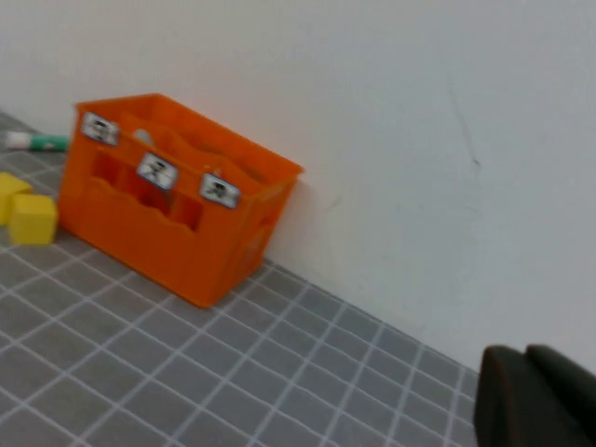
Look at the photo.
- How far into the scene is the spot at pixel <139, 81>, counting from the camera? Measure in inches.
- 26.7 inches
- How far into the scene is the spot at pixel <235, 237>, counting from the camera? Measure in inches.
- 20.3 inches
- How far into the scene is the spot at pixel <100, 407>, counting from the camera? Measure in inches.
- 16.2 inches
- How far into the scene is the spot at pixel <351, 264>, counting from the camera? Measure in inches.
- 25.3 inches
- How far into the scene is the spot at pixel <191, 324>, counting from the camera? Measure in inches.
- 20.7 inches
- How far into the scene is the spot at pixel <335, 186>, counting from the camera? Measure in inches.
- 24.5 inches
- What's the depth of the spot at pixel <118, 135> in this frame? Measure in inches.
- 20.8 inches
